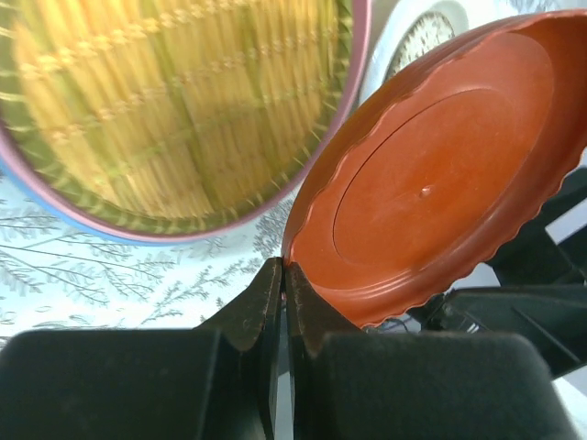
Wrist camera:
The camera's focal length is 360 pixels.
(1) Does point 221,46 sit beyond the 300 millimetres mark from the camera? (yes/no)
Solution: No
(2) Does point 570,205 sit beyond the 100 millimetres mark from the camera? (yes/no)
Solution: Yes
(3) Does point 124,127 sit beyond the 220 millimetres mark from the camera? (yes/no)
Solution: No
(4) Does point 245,102 sit beyond the 400 millimetres mark from the camera? (yes/no)
Solution: No
(5) Does point 529,319 sit beyond the 300 millimetres mark from the camera? (yes/no)
Solution: No
(6) Does point 215,418 sit beyond the 79 millimetres mark from the camera? (yes/no)
Solution: No
(7) Estimate depth: point 282,71. In mm, please.
Solution: 200
(8) how far away is point 124,127 from point 215,418
In mm, please.
Solution: 160
